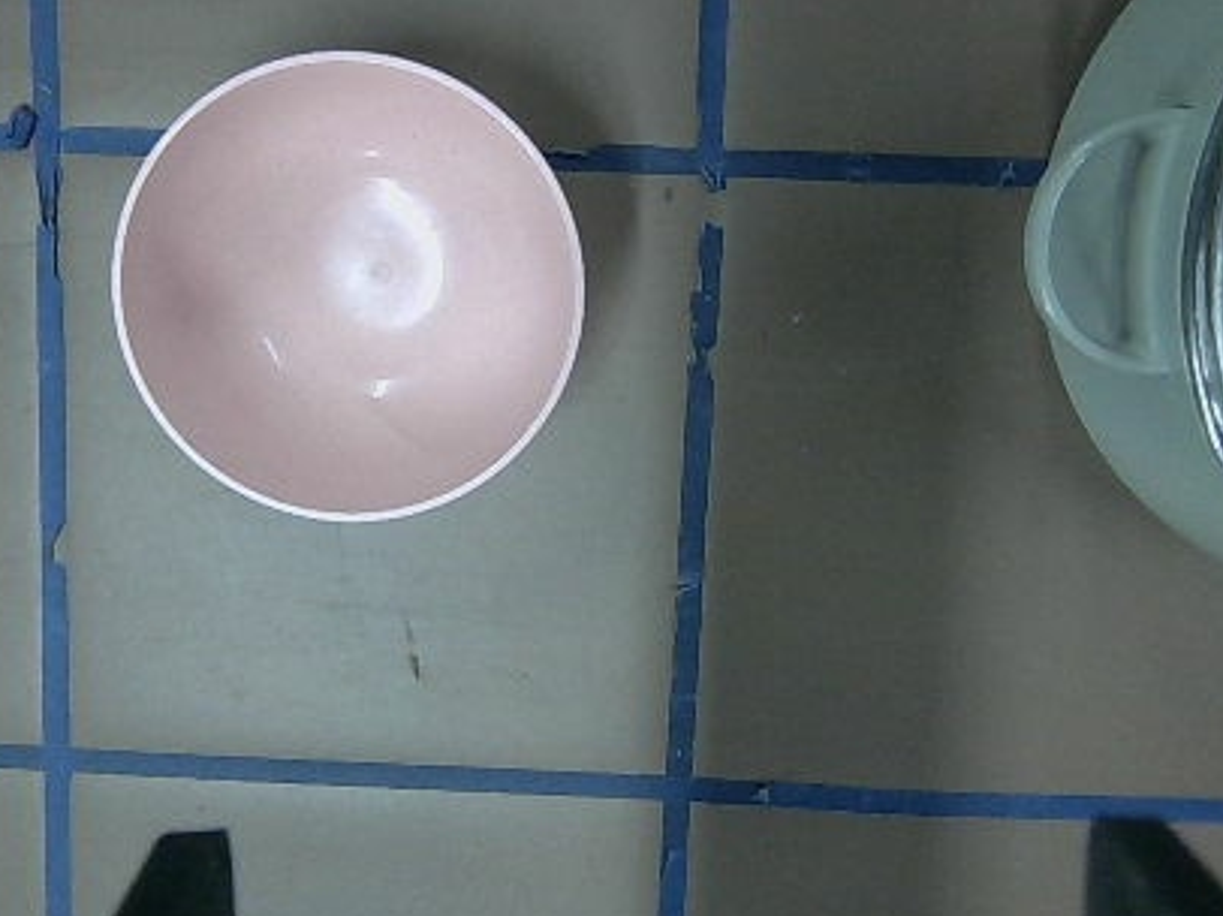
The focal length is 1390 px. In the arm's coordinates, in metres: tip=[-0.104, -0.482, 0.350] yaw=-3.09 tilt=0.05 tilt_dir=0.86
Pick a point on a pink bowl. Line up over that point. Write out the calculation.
Pink bowl: at (347, 281)
Going straight down, the gripper lands at: (611, 377)
Error right in the image ~ -0.095 m
Error up in the image ~ 0.037 m
Image right, in the arm's axes = (cos(yaw), sin(yaw)) = (cos(-3.09), sin(-3.09)) = (-0.999, -0.052)
Image up, in the arm's axes = (-sin(yaw), cos(yaw)) = (0.052, -0.999)
Move = error right * image right + error up * image up = -0.095 * (-0.999, -0.052) + 0.037 * (0.052, -0.999) = (0.097, -0.032) m
Target = tip + move = (-0.104, -0.482) + (0.097, -0.032) = (-0.007, -0.514) m
Length of the move = sqrt(0.097**2 + (-0.032)**2) = 0.102 m
Lined up before moving (within 0.02 m)? 0.102 >= 0.02, so no
